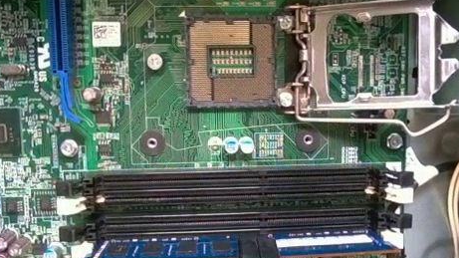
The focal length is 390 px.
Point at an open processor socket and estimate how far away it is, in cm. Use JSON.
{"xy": [230, 61], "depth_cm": 18.6}
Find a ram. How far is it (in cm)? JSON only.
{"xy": [167, 247], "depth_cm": 17.7}
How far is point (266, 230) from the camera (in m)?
0.186
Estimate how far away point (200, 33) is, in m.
0.184
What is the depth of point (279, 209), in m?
0.188
